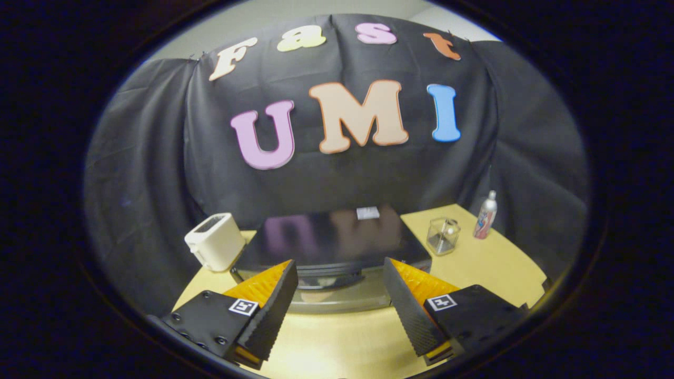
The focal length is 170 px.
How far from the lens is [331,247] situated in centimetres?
28.4

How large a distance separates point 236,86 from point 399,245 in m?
0.889

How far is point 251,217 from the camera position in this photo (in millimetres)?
741

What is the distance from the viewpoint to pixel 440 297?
6.4 cm

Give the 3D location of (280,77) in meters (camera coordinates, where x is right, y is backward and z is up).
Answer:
(-0.242, -0.497, 0.549)

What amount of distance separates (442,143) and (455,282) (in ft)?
2.066

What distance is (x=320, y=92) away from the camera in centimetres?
53.2

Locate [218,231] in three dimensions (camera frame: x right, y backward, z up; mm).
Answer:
(-391, -440, -128)

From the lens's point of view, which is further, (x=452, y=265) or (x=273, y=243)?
(x=452, y=265)

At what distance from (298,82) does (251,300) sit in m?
0.732

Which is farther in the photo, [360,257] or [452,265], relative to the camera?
[452,265]

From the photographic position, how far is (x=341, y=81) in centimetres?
51.6

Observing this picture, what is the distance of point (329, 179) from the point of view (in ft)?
2.232

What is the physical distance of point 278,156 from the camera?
0.635 metres

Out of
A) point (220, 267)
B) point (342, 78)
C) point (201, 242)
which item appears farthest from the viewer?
point (342, 78)

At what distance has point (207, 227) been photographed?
0.467m

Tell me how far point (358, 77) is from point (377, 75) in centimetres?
8.0
